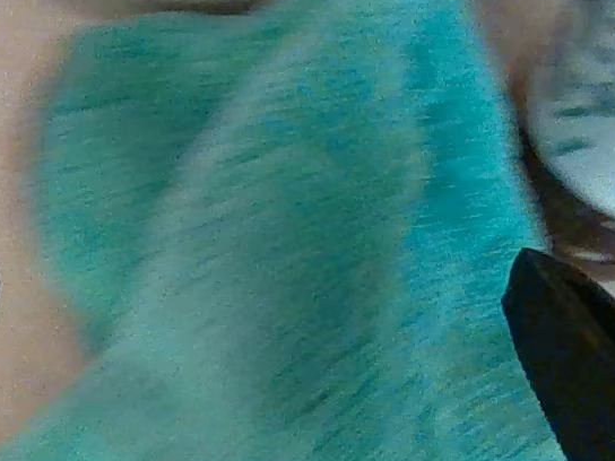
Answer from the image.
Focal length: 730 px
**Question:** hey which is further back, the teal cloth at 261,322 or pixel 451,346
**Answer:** Pixel 451,346

